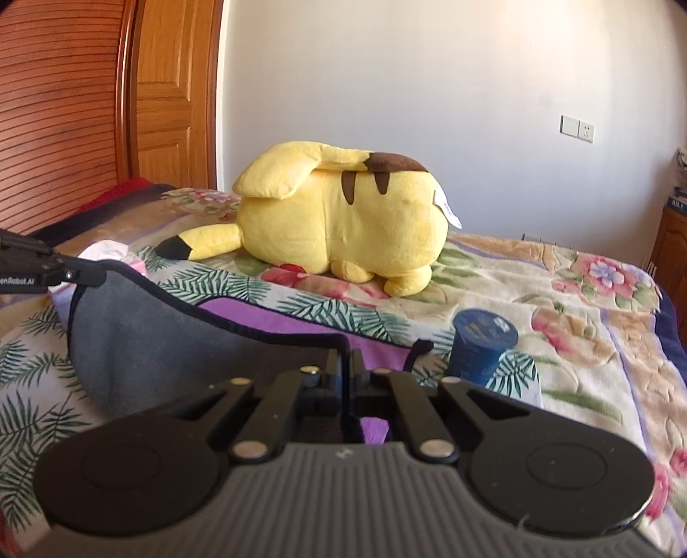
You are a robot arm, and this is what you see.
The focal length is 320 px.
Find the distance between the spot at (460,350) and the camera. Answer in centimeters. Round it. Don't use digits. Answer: twenty-nine centimetres
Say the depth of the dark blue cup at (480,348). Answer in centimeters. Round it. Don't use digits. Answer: twenty-seven centimetres
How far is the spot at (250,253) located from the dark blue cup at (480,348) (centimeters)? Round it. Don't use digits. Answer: forty-two centimetres
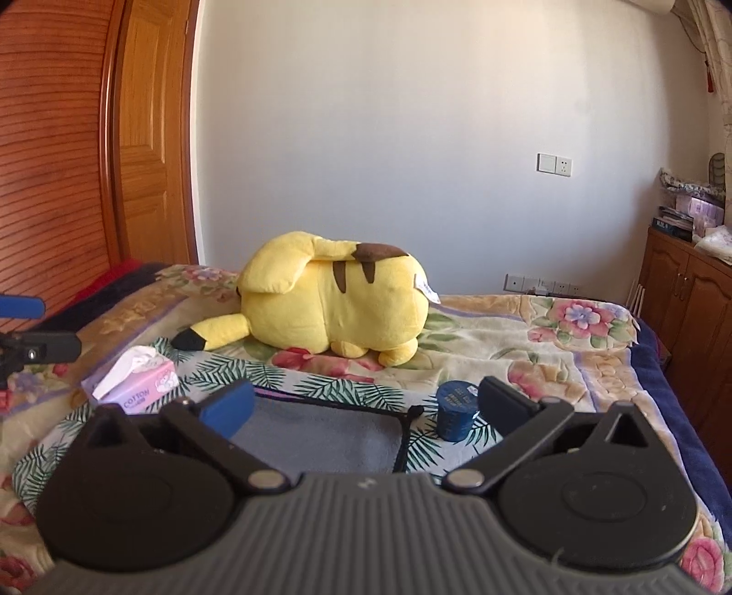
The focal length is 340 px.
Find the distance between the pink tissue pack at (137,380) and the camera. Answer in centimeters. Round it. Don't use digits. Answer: forty-two centimetres
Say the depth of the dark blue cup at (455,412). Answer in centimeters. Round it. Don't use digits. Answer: forty centimetres
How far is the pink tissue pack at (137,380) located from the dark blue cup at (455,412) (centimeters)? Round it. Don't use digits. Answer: forty-six centimetres
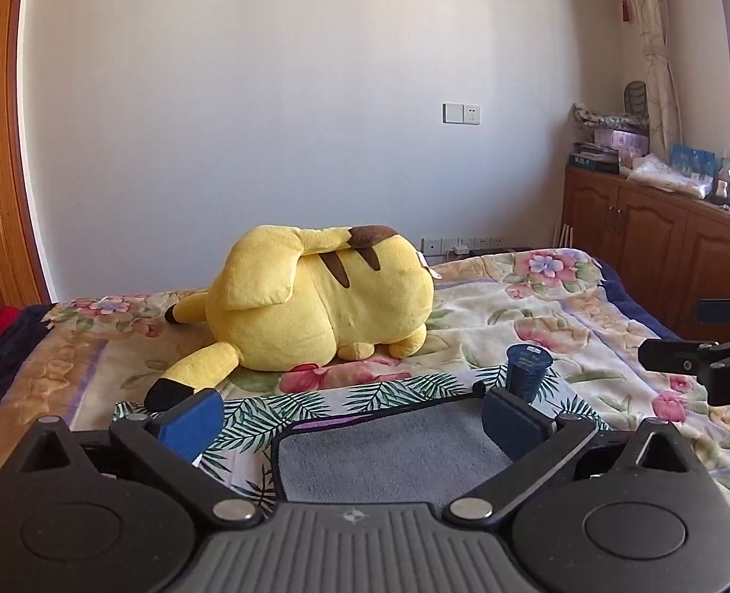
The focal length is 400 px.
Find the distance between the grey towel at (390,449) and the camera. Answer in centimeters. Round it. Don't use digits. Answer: forty-five centimetres
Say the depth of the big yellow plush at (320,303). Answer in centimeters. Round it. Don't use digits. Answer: sixty-three centimetres
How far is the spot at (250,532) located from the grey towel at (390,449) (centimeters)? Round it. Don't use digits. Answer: forty-two centimetres
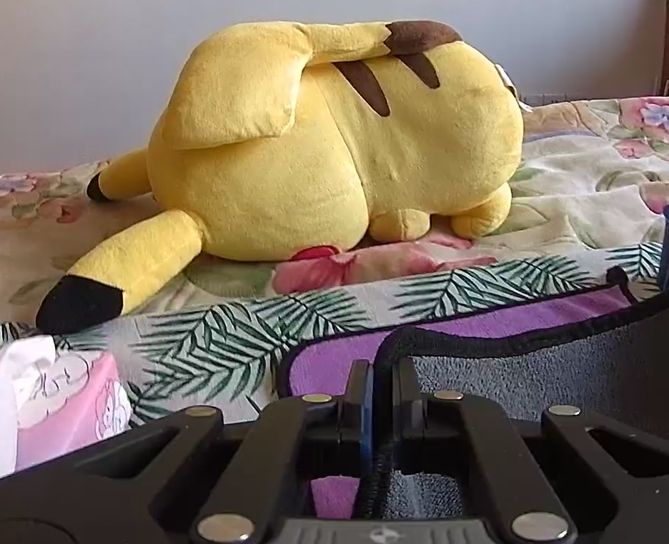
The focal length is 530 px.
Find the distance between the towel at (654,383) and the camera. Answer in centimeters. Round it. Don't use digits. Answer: eighteen centimetres
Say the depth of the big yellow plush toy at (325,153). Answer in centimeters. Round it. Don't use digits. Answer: forty-seven centimetres
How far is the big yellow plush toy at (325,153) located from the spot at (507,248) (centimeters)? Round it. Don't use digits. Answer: twenty centimetres
